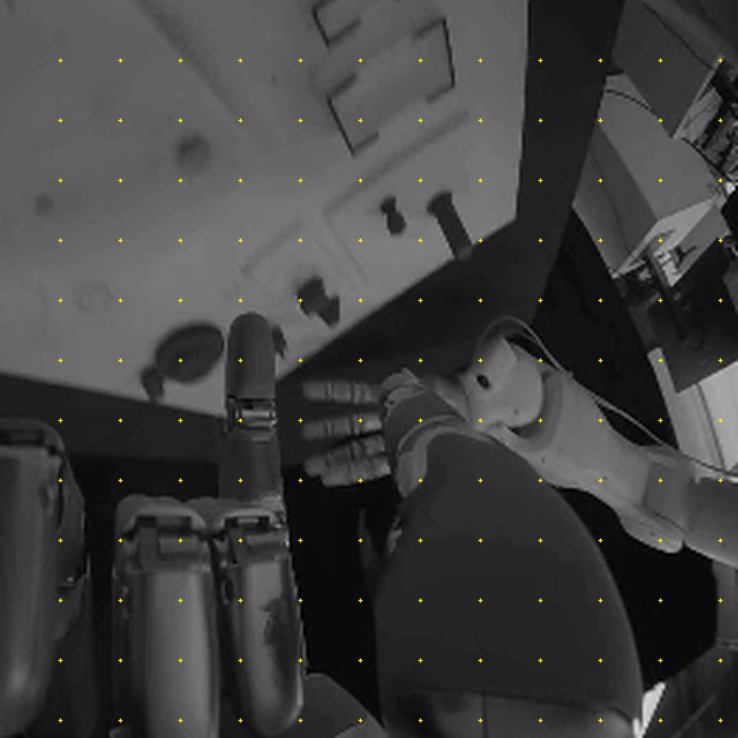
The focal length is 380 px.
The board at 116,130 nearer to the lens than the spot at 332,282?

yes

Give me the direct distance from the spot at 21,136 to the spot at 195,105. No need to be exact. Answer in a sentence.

The real-world distance between the spot at 21,136 and the spot at 195,105 is approximately 3 in.

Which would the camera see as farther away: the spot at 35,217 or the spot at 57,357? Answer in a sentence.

Seen from the camera, of the spot at 35,217 and the spot at 57,357 the further one is the spot at 57,357.

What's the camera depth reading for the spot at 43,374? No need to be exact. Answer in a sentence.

The spot at 43,374 is at a depth of 8 in.

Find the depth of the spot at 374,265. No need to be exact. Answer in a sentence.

Relative to the camera, the spot at 374,265 sits at a depth of 13 in.

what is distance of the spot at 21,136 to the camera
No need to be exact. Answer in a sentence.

The spot at 21,136 appears at a camera distance of 4 in.

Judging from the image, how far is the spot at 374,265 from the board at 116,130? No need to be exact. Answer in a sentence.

Going straight from the spot at 374,265 to the board at 116,130 covers 9 in.

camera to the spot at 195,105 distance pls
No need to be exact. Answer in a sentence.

The camera is separated from the spot at 195,105 by 6 in.

